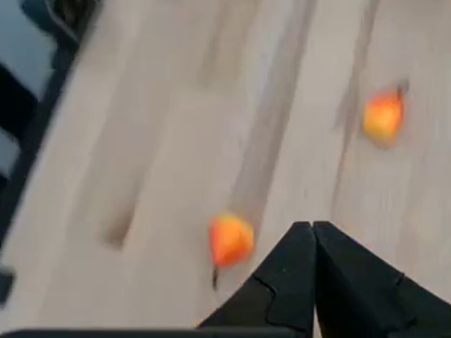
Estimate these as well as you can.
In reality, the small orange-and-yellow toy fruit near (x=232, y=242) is 0.028 metres wide.
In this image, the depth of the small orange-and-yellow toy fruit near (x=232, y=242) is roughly 0.286 metres.
